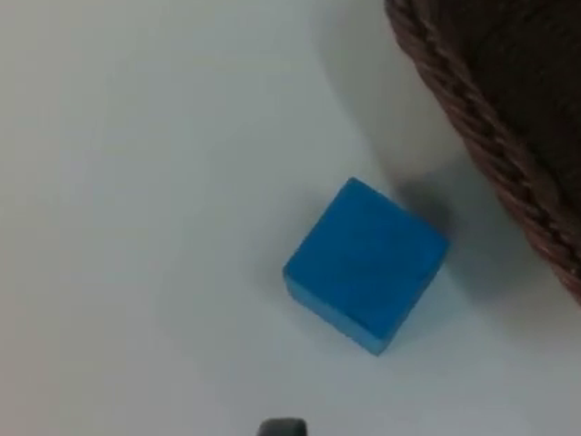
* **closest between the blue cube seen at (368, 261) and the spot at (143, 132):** The blue cube seen at (368, 261)
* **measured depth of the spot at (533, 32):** 0.39 m
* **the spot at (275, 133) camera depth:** 0.40 m
